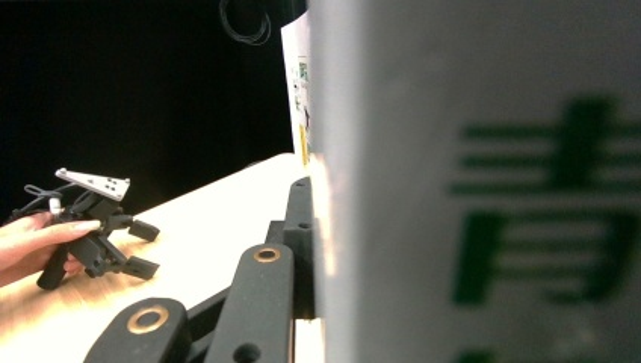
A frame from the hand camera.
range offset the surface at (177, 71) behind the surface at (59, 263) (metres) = 1.03
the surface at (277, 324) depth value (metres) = 0.06
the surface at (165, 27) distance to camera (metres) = 1.35
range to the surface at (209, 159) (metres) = 1.72
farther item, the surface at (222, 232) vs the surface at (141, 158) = surface at (141, 158)
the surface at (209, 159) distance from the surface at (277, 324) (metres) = 1.76
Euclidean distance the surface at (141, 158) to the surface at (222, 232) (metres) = 1.14
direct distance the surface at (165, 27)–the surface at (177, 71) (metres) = 0.18
